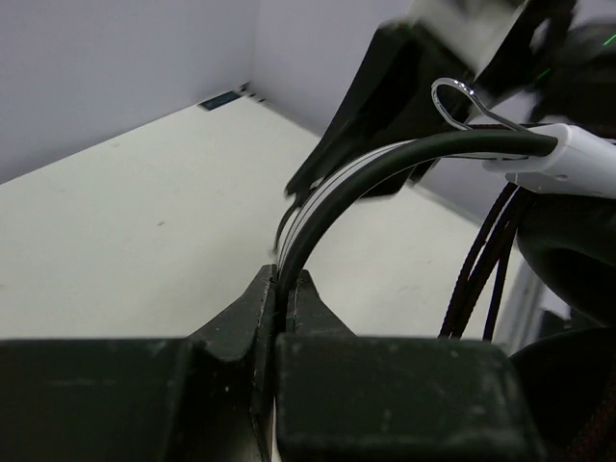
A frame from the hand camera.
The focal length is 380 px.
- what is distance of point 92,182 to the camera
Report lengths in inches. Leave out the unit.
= 23.0
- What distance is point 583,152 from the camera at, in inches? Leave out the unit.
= 4.7
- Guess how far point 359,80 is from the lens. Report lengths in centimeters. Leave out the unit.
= 23.6
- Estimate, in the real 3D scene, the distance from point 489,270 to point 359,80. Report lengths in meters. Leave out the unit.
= 0.140
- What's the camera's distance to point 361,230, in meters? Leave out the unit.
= 0.616
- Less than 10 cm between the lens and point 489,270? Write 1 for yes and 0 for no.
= 0
